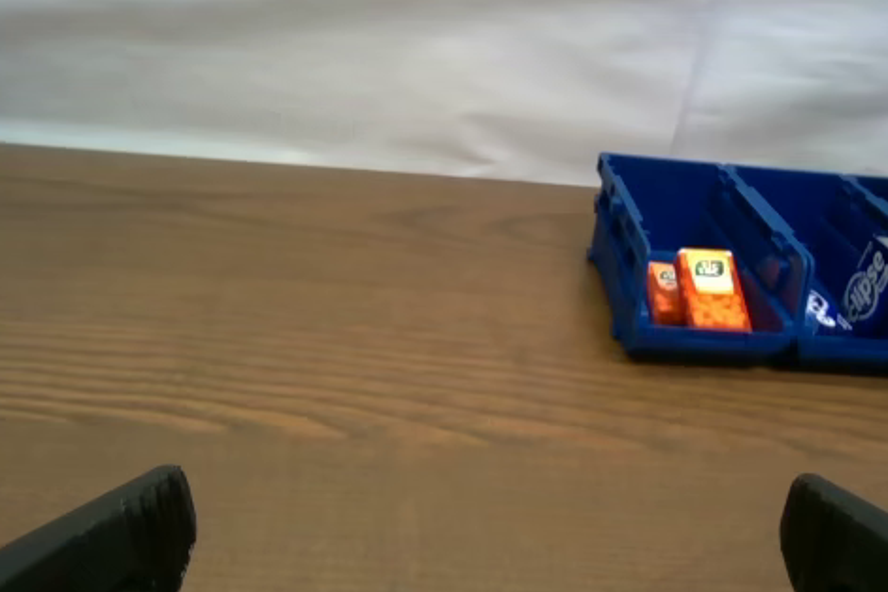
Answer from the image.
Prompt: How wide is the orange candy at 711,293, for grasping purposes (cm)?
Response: ~3.7 cm

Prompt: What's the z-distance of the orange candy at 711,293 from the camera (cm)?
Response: ~38.6 cm

